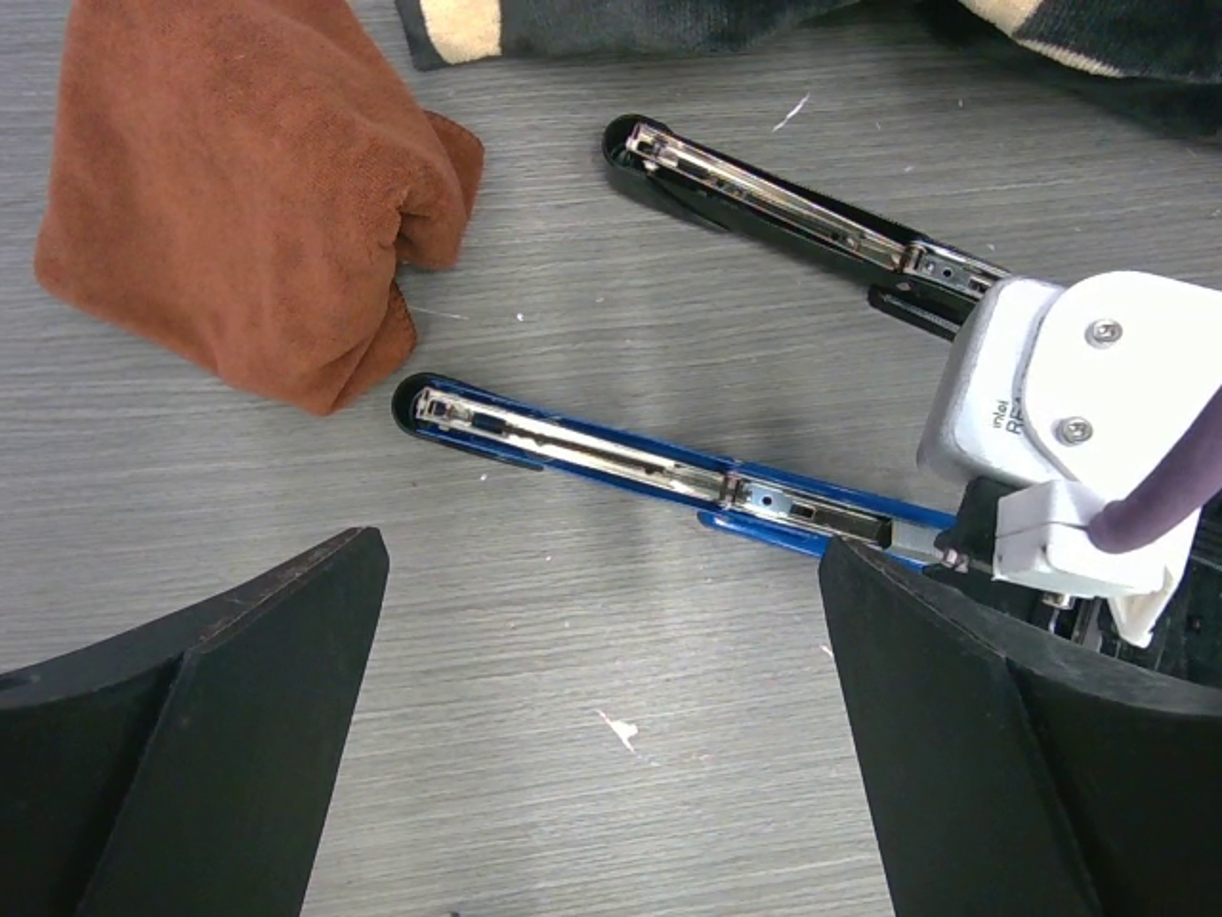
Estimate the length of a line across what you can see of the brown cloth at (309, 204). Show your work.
True size: about 15.1 cm
Edge pixels: (51, 168), (465, 226)
Size in pixels = sqrt((465 - 51)^2 + (226 - 168)^2) = 418 px
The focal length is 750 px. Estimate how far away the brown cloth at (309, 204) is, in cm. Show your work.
Depth = focal length * true size / size in pixels = 750 * 15.1 / 418 = 27.1 cm
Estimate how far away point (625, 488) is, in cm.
31.8
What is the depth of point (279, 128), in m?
0.241
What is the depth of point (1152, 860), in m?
0.063
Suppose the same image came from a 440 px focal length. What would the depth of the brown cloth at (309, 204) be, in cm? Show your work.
Depth = focal length * true size / size in pixels = 440 * 15.1 / 418 = 15.9 cm
